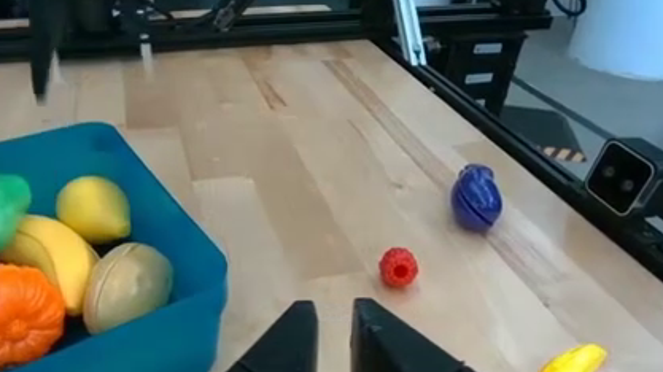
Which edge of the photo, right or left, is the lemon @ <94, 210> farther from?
right
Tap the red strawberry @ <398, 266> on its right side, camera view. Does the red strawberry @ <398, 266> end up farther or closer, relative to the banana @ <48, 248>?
closer
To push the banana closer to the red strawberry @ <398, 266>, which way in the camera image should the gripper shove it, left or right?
right
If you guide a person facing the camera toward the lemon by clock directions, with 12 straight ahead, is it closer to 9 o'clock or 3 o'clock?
3 o'clock
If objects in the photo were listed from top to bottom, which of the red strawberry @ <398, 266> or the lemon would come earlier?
the lemon
